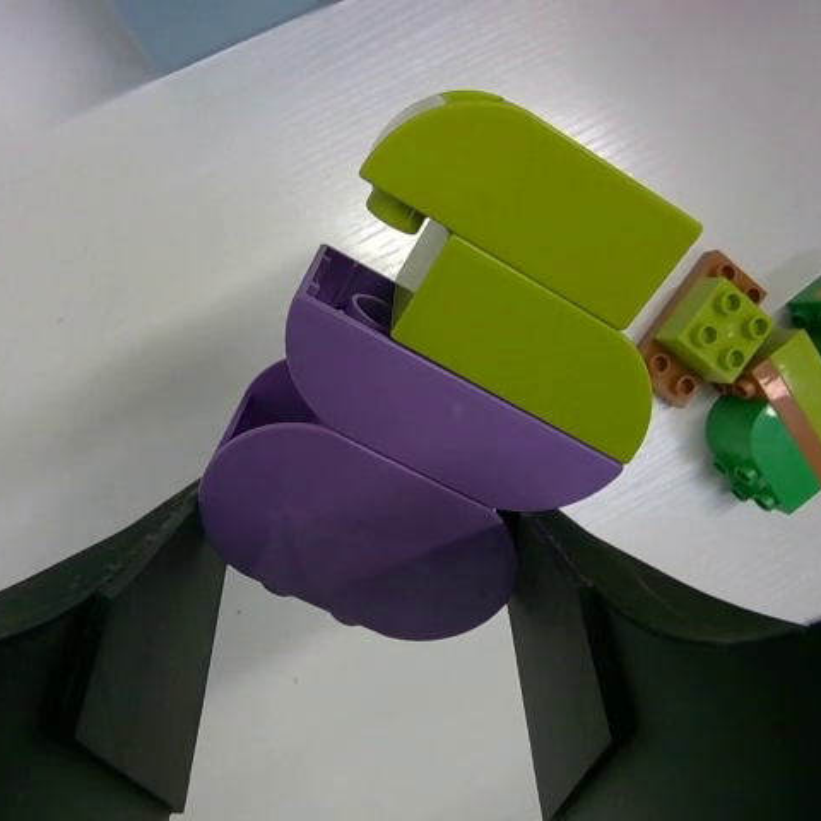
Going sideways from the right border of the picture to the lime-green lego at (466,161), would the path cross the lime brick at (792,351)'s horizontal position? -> yes
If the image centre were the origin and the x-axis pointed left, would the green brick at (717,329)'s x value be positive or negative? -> negative
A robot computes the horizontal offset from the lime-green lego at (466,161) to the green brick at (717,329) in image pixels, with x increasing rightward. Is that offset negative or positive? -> positive
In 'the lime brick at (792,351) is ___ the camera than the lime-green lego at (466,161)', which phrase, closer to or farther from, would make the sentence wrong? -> closer to
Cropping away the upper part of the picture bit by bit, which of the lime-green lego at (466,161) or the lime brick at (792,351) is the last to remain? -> the lime brick
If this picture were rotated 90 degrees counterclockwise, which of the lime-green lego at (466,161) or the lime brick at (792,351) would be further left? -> the lime-green lego
